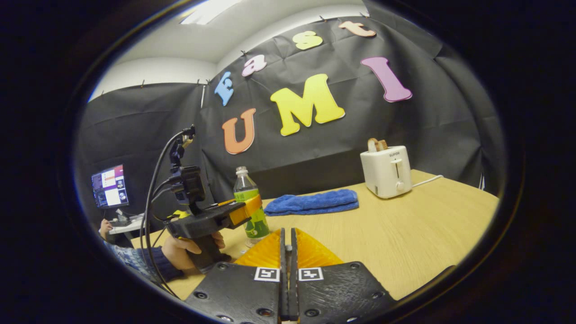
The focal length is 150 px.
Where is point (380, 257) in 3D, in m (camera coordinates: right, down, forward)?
(0.141, 0.164, 0.151)

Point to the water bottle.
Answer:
(257, 227)

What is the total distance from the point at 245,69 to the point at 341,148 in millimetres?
1034

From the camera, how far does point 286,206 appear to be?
507 mm

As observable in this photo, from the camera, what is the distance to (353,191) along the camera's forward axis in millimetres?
507

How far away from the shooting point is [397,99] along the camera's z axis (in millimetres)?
444

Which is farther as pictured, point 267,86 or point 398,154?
point 267,86

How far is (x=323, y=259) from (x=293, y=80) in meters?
0.892

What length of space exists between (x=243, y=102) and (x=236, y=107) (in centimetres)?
7.2

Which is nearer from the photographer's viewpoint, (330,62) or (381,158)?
(381,158)

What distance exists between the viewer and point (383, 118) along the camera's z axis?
513 mm

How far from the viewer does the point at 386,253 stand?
0.506 feet

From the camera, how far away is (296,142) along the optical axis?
72.3cm

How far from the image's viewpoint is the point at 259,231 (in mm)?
281

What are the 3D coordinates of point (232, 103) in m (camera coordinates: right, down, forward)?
(-0.443, -0.541, 0.953)

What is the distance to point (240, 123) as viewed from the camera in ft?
2.944

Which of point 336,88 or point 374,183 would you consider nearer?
point 374,183

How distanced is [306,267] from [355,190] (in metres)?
0.551
